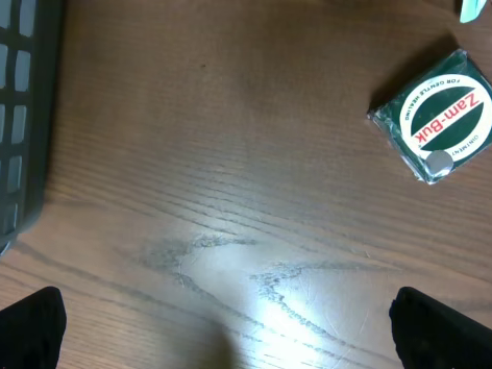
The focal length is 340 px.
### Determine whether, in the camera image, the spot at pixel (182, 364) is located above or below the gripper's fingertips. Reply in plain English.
In the camera image, the spot at pixel (182, 364) is below the gripper's fingertips.

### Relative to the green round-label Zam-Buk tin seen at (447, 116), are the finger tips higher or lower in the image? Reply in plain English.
The finger tips are lower in the image.

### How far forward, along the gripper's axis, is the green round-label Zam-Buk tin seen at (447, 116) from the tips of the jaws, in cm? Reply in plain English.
The along-axis distance from the fingertips to the green round-label Zam-Buk tin seen at (447, 116) works out to 14.3 centimeters.

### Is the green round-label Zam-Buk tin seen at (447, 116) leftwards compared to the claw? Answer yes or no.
no

